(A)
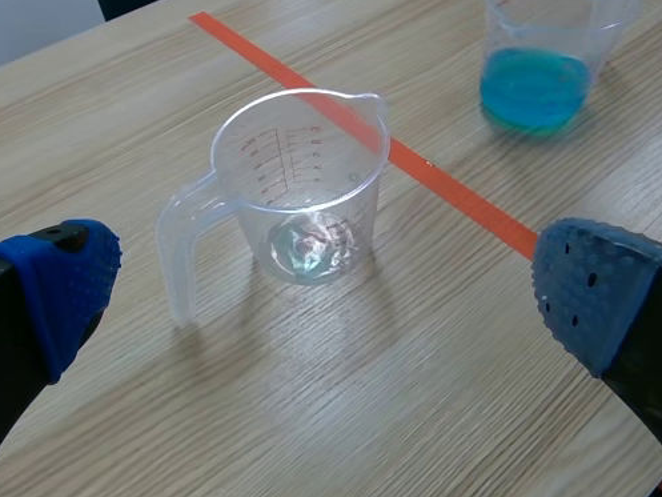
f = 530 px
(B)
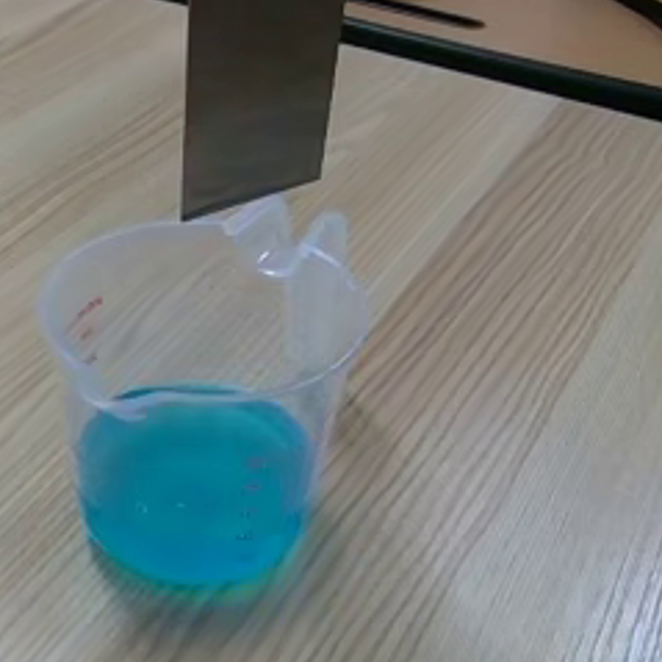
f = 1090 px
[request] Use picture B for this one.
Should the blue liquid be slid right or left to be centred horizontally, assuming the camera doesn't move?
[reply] right
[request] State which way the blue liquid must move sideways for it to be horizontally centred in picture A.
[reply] left
